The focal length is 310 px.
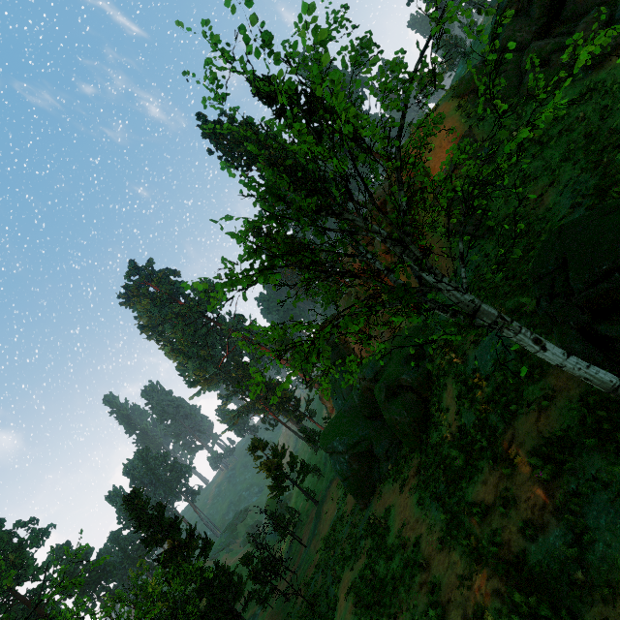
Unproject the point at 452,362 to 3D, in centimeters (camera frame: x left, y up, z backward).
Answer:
(-700, -259, -1519)

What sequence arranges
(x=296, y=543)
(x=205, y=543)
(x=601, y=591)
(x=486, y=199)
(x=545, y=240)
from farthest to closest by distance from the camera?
(x=296, y=543), (x=205, y=543), (x=486, y=199), (x=545, y=240), (x=601, y=591)

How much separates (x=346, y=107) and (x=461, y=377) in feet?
40.2

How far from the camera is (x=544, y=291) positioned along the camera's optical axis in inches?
308

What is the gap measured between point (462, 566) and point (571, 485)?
469 cm

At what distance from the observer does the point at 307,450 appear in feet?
243

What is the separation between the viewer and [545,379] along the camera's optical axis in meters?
9.06

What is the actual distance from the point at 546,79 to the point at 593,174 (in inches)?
265

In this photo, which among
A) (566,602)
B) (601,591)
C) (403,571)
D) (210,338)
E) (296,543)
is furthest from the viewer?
(210,338)

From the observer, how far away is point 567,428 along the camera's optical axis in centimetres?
770

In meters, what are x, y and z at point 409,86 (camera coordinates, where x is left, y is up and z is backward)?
(-1.64, 3.70, -5.13)

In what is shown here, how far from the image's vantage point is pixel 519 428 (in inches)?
372

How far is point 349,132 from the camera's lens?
4.35 metres

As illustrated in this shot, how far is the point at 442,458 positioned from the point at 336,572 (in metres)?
13.0

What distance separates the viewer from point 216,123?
186 feet

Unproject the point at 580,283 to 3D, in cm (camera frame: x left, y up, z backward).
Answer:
(-585, 58, -670)

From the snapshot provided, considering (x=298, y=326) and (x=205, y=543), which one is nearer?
(x=298, y=326)

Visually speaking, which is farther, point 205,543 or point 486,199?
point 205,543

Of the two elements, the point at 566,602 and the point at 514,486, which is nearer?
the point at 566,602

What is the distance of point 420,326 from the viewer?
21.8m

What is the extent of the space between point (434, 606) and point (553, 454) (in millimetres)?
6195

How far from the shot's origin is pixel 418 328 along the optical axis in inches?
878

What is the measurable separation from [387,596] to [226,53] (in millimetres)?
18225
